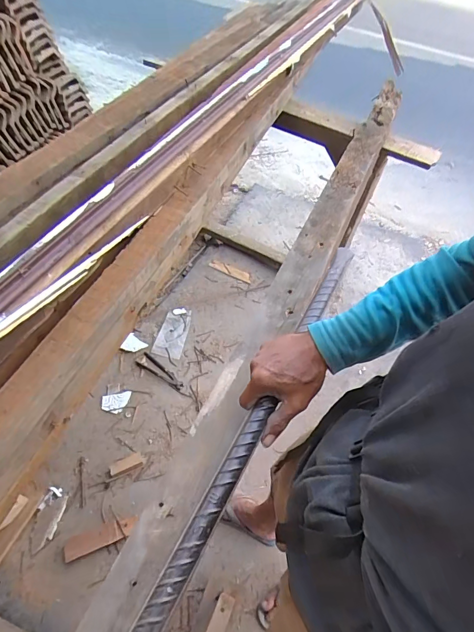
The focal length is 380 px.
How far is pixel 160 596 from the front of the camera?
35.2 cm

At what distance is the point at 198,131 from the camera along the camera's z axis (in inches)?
33.31

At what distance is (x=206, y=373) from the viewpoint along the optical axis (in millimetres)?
1518

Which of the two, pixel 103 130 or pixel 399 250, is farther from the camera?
pixel 399 250

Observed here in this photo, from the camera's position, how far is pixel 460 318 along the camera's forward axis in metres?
0.276

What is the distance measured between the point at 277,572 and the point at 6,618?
75.2cm

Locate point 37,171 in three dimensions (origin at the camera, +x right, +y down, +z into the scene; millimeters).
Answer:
(-377, -272, 711)

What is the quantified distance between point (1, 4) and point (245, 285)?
1387 mm

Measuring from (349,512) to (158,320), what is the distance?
4.437ft

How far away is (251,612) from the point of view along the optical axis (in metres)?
1.049

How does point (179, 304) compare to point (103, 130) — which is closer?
point (103, 130)

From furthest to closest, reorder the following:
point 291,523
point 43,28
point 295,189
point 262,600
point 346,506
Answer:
1. point 295,189
2. point 43,28
3. point 262,600
4. point 291,523
5. point 346,506

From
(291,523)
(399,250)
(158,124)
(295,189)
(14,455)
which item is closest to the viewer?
(291,523)

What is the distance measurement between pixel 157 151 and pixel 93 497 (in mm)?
1066

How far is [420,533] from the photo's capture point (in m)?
0.235

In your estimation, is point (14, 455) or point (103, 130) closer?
point (14, 455)

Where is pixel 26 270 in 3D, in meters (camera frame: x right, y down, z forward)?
(-0.304, -0.066, 0.544)

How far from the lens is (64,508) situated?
3.896 feet

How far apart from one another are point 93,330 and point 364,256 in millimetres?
1768

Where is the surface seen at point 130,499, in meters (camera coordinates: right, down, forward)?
(-0.343, 0.588, 1.208)

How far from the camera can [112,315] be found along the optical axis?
642 millimetres

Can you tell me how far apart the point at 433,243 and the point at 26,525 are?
7.891 ft

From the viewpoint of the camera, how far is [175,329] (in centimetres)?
162.4
